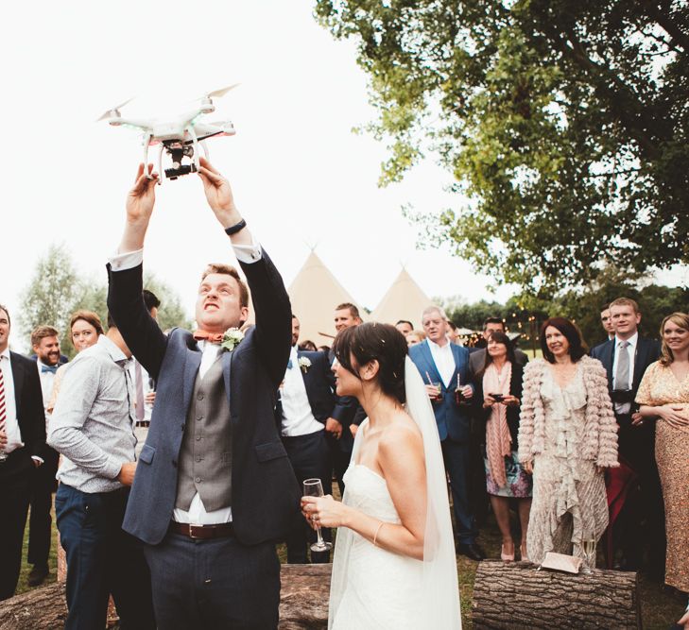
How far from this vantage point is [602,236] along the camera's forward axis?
30.0ft

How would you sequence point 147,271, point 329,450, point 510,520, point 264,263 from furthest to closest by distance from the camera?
point 147,271
point 510,520
point 329,450
point 264,263

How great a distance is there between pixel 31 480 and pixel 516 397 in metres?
4.40

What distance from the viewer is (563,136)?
9344mm

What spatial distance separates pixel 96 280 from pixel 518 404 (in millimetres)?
27653

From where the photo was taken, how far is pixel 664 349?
16.4 ft

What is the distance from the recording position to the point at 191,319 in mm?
33625

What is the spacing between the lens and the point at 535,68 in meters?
9.06

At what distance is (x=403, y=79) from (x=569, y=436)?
8022mm

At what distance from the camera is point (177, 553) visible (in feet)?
7.04

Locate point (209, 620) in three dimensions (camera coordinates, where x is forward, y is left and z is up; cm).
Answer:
(214, 49, -110)

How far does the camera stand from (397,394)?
2697 millimetres

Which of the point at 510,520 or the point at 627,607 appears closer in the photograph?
the point at 627,607

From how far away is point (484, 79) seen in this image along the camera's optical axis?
33.7ft

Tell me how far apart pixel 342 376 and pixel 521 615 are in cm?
218

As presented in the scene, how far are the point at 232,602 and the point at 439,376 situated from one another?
169 inches

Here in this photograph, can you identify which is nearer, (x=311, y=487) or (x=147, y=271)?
(x=311, y=487)

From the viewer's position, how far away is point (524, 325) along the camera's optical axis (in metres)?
39.7

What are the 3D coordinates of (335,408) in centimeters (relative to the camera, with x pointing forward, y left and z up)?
(603, 9, -95)

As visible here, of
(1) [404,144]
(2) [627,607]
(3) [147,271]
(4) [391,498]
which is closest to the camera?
(4) [391,498]

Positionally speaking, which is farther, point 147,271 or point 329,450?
point 147,271

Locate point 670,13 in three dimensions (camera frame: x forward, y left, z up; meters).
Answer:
(8.80, -4.84, 4.48)

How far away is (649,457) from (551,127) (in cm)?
583
